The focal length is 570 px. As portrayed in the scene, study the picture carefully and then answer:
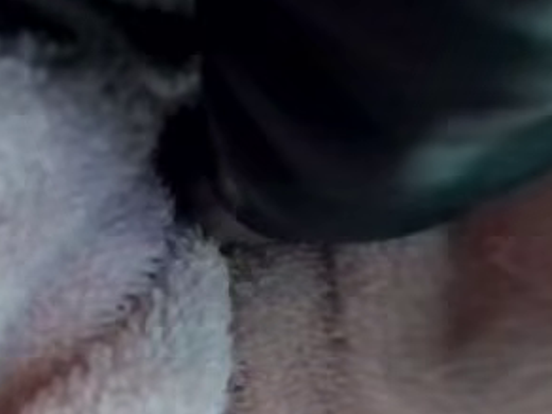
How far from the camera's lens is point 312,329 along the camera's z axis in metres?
0.086

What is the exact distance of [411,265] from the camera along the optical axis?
0.254 feet

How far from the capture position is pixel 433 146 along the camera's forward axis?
0.215 ft

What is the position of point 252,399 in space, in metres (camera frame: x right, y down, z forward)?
(-0.004, 0.030, 0.088)

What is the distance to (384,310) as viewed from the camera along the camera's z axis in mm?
81

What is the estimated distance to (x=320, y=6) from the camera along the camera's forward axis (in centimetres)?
6.1

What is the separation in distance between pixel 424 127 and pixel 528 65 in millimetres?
11

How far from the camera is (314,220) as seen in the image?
0.070 m

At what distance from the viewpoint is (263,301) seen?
0.277 ft

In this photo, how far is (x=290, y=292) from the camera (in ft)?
0.274

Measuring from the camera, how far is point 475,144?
6.6cm

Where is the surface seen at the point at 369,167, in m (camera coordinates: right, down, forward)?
(0.010, -0.004, 0.067)

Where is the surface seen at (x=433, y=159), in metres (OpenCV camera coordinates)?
(0.017, -0.005, 0.067)

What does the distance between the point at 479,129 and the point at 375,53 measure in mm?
14
